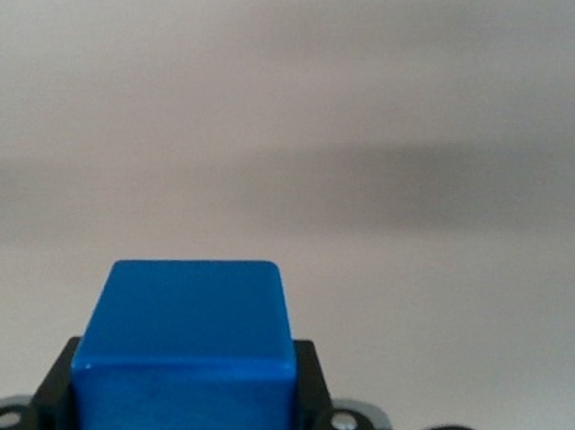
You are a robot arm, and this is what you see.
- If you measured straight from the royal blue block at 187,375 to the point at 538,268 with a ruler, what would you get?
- about 336 mm
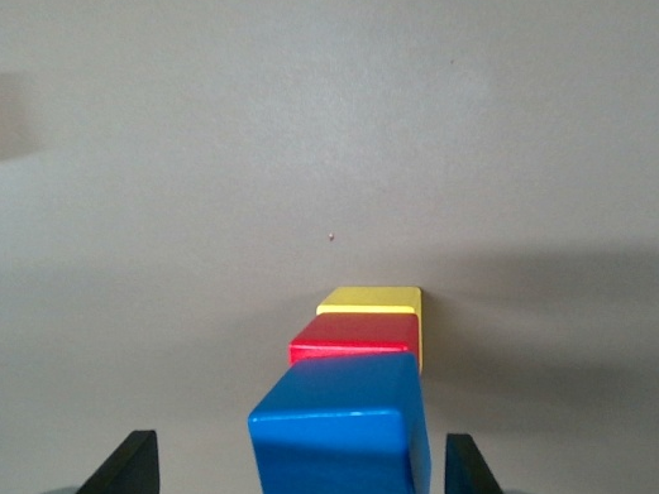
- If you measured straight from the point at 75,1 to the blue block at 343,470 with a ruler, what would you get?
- about 314 mm
